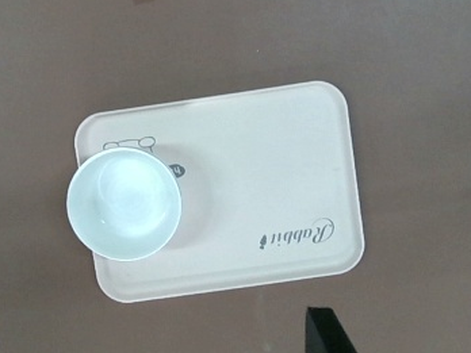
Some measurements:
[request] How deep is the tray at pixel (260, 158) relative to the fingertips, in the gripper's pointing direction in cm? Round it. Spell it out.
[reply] forty-two centimetres
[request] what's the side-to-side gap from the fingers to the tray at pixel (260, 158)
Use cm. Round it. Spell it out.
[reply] right by nine centimetres
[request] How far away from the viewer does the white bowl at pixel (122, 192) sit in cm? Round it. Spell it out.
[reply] fifty-eight centimetres
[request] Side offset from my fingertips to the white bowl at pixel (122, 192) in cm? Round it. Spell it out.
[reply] left by six centimetres
